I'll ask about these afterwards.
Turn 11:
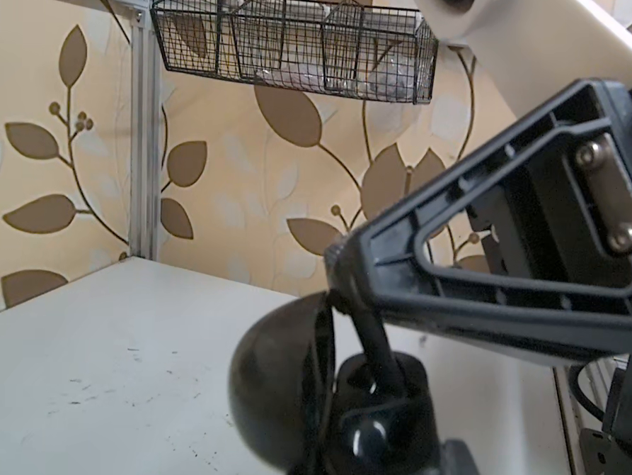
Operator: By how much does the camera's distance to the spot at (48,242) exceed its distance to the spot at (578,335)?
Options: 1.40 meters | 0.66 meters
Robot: 0.66 meters
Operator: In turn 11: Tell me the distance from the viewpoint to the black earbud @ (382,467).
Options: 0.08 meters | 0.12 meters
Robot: 0.08 meters
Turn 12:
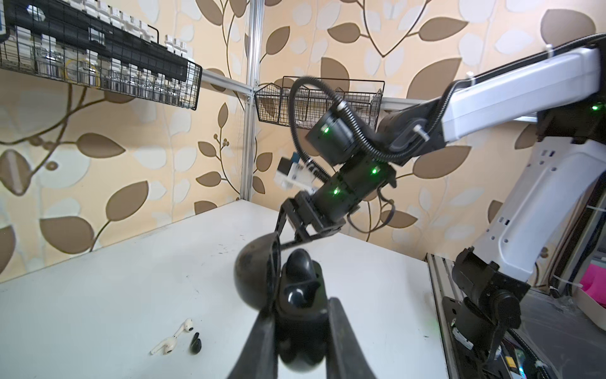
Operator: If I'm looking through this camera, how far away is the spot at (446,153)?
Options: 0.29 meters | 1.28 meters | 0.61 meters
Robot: 0.61 meters
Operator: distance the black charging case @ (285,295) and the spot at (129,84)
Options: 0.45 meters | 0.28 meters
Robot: 0.45 meters
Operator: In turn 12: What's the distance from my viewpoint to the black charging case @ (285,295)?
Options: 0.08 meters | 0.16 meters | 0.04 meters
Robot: 0.08 meters
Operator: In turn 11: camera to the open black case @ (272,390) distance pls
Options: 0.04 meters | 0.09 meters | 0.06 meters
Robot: 0.09 meters
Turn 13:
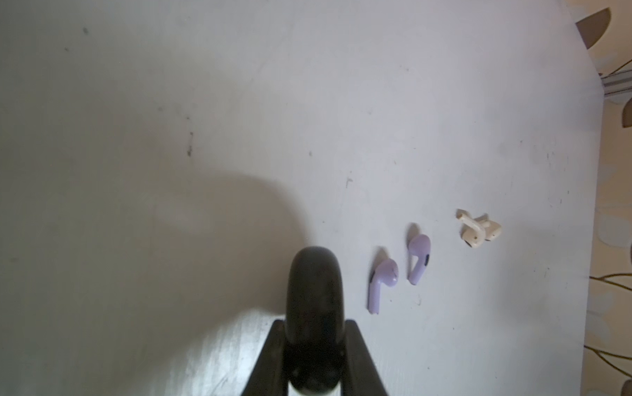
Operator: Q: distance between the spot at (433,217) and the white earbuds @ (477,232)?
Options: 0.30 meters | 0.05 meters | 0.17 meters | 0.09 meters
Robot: 0.05 meters
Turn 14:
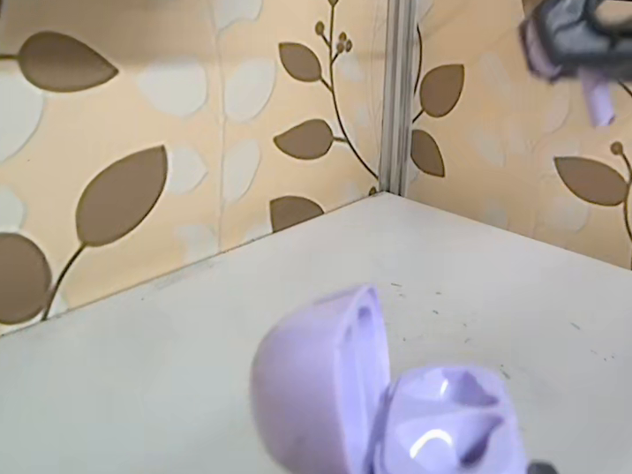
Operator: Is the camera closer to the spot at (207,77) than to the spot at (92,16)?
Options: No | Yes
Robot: No
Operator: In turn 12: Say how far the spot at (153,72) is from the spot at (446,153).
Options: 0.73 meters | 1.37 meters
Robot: 0.73 meters
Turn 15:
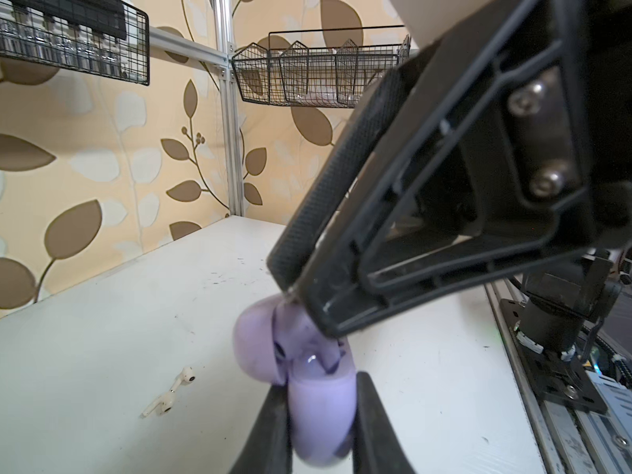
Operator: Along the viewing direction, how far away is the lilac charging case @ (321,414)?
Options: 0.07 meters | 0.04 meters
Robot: 0.07 meters
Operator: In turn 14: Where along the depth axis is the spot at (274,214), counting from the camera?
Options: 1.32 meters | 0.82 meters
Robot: 0.82 meters
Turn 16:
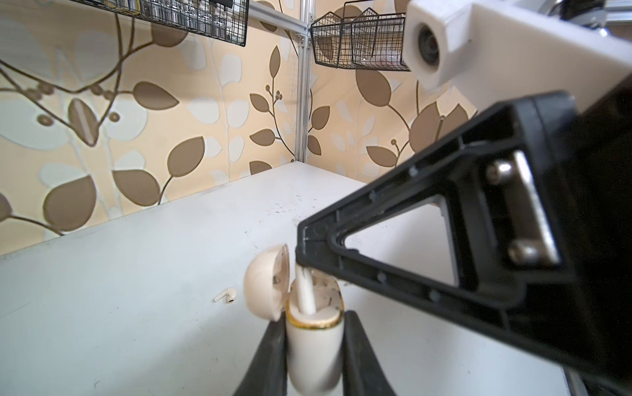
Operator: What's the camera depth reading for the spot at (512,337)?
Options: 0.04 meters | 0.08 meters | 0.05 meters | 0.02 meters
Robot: 0.05 meters
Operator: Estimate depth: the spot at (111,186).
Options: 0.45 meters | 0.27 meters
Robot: 0.45 meters
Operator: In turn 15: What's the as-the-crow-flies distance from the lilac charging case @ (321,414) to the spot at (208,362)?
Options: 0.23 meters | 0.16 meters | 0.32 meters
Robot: 0.32 meters
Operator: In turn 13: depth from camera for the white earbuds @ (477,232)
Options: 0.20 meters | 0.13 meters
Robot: 0.20 meters
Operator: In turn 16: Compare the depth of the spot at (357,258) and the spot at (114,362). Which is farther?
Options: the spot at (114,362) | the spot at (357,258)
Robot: the spot at (114,362)
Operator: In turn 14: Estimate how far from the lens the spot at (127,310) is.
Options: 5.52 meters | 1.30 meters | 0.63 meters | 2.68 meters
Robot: 0.63 meters
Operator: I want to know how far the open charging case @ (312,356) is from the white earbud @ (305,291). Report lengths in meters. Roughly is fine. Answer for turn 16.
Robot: 0.02 meters
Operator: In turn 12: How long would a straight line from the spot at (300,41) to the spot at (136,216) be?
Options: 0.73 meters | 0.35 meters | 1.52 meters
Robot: 0.73 meters
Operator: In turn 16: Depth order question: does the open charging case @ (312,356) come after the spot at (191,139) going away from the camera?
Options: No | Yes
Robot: No
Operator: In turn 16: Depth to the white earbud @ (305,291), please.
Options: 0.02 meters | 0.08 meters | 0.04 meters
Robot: 0.08 meters
